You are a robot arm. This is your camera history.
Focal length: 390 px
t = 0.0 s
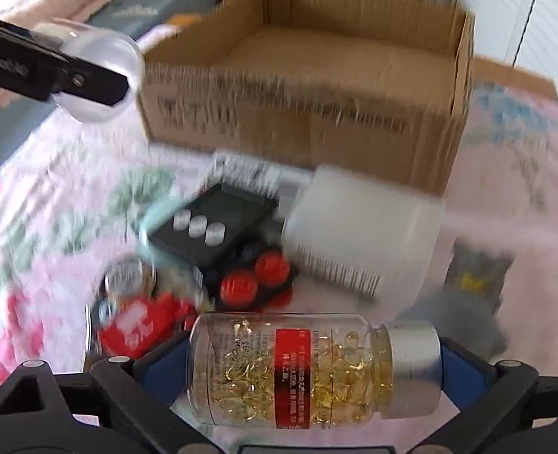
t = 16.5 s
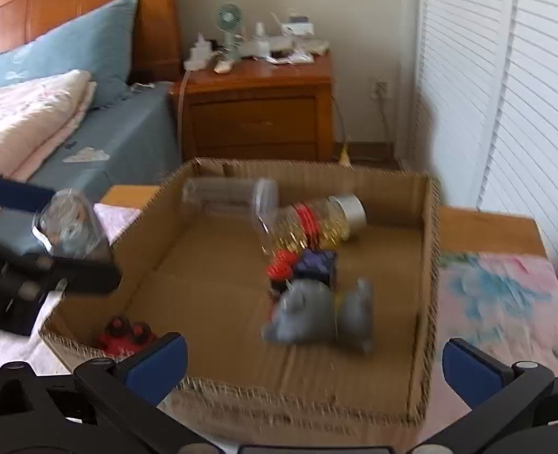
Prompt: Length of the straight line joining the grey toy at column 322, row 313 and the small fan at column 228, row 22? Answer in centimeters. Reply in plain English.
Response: Measured point to point, the grey toy at column 322, row 313 and the small fan at column 228, row 22 are 118.3 centimeters apart.

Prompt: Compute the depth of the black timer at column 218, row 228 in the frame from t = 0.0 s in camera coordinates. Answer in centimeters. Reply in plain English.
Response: The picture puts the black timer at column 218, row 228 in the frame from t = 0.0 s at a depth of 22.2 centimeters.

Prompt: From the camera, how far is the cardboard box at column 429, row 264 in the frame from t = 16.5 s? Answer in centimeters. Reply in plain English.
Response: From the lens, the cardboard box at column 429, row 264 in the frame from t = 16.5 s is about 26.8 centimeters away.

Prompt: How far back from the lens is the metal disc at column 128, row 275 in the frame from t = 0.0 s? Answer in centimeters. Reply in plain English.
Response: The metal disc at column 128, row 275 in the frame from t = 0.0 s has a depth from the camera of 23.9 centimeters.

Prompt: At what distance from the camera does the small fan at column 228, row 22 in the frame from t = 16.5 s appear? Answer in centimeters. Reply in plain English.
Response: The camera is separated from the small fan at column 228, row 22 in the frame from t = 16.5 s by 117.0 centimeters.

